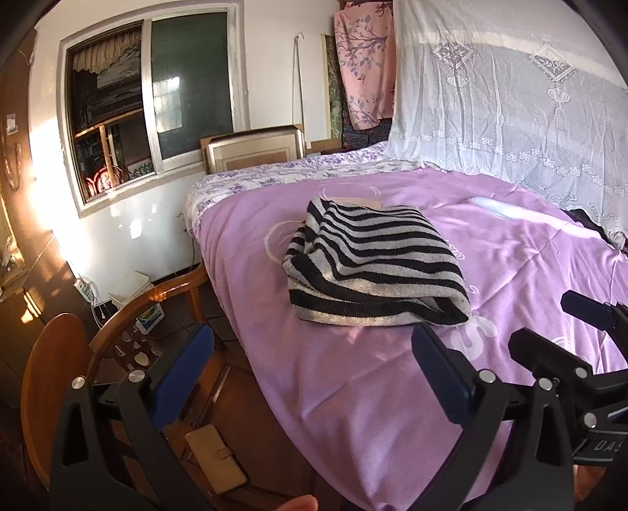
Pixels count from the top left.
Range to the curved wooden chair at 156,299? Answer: roughly 41.8 centimetres
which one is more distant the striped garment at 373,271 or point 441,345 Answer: the striped garment at 373,271
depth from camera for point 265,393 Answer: roughly 26.3 centimetres
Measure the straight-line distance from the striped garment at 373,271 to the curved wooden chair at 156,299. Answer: roughly 42.8 centimetres
